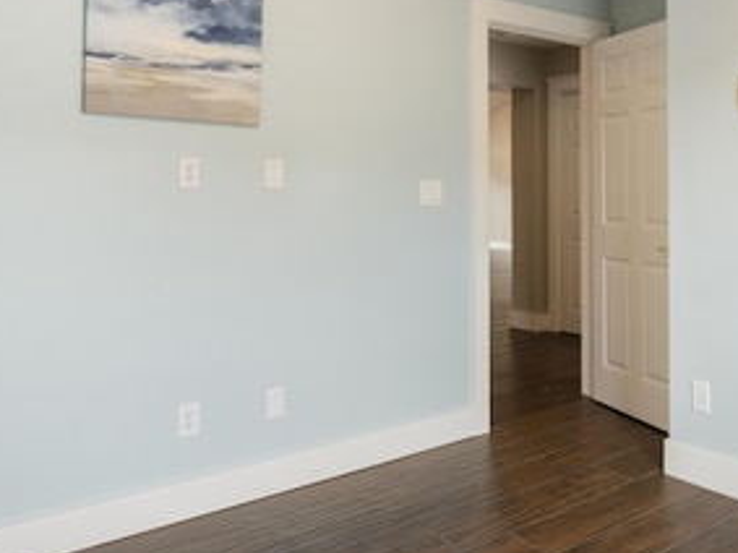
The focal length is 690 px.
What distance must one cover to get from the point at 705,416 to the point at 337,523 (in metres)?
1.51

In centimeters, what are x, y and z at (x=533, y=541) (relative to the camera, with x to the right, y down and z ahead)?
(58, 90, 240)

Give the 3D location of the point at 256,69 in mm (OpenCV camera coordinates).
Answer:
(-410, -826, 2808)

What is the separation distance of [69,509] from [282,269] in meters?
1.06

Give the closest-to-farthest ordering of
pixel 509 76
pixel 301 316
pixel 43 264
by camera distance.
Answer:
1. pixel 43 264
2. pixel 301 316
3. pixel 509 76

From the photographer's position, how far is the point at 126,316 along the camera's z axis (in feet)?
8.93

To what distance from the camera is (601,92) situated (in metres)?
3.61

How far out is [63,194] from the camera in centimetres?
258

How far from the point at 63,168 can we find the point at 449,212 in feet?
5.19

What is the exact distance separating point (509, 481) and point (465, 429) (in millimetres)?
545

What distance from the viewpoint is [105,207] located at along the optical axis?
2644 millimetres

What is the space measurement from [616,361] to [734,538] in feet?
4.90

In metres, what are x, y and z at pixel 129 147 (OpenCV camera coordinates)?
(-0.80, -0.47, 2.66)

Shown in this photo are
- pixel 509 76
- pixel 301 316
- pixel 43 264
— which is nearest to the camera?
pixel 43 264

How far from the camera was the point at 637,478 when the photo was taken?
2.82 metres

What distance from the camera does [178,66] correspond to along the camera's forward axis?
268 centimetres

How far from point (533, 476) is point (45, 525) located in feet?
5.71

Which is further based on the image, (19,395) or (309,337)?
(309,337)

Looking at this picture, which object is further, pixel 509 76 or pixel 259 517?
pixel 509 76

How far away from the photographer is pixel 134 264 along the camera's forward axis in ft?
8.89

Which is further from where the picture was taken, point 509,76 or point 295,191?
point 509,76

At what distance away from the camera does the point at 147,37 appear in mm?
2623

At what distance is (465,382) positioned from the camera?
3426mm
